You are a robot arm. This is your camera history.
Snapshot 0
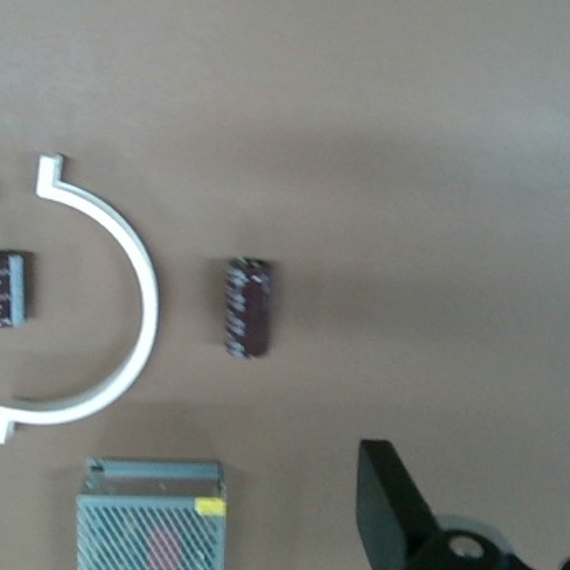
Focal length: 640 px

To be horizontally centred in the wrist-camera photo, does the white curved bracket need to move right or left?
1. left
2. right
2
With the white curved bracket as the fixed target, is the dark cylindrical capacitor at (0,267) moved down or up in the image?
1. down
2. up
1
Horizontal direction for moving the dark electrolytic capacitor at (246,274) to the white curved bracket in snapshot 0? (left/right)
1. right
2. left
2
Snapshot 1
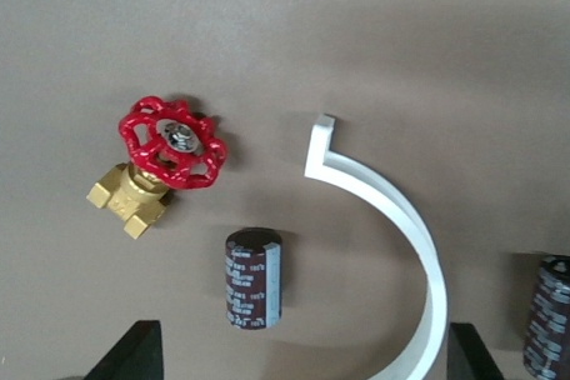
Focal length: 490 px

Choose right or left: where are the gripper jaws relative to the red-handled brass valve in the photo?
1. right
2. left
1
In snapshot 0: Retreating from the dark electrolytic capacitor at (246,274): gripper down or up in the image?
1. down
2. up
1
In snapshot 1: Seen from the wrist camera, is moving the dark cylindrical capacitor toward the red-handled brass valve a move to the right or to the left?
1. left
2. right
1
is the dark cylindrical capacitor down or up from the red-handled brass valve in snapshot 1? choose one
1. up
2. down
2
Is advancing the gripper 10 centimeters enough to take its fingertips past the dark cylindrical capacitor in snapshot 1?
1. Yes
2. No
1
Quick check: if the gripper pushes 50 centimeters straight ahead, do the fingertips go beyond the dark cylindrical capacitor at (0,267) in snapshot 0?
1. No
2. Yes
2
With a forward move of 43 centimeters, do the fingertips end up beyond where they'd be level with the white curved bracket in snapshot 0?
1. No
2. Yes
2
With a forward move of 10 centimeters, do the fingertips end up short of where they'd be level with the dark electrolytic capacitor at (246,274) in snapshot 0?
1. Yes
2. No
1
